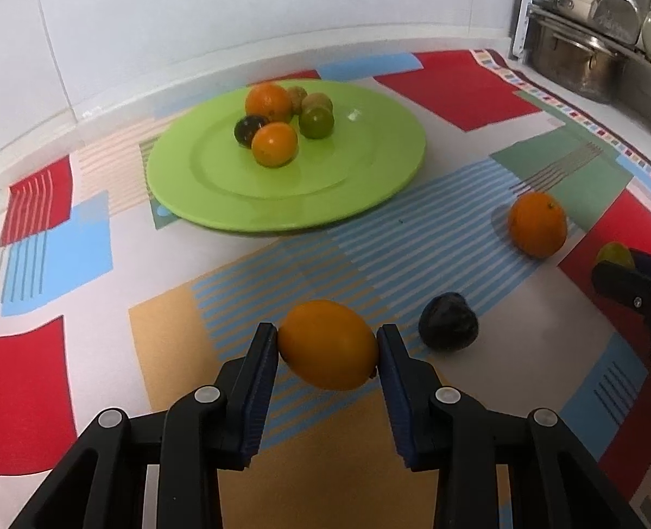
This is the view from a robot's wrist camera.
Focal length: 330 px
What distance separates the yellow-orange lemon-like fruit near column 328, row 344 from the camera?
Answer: 4.1 inches
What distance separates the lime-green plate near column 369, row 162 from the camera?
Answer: 9.2 inches
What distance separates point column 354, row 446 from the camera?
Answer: 4.9 inches
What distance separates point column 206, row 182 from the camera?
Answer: 8.9 inches
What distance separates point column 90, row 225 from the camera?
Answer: 8.5 inches
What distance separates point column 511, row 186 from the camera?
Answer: 9.1 inches
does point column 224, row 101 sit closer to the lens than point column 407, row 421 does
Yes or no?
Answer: No
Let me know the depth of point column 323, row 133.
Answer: 10.2 inches
